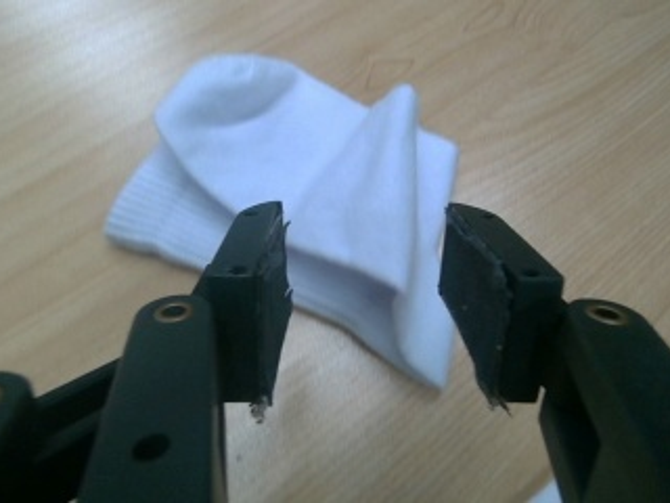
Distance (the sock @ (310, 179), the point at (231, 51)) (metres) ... 0.094
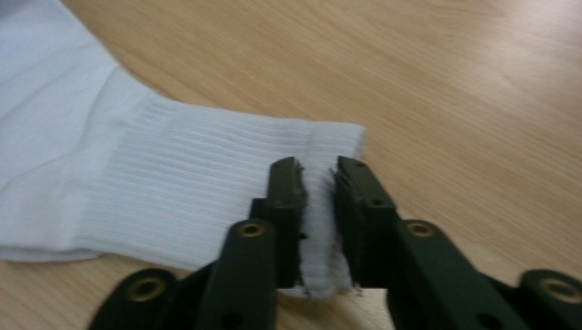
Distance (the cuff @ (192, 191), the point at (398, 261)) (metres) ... 0.081
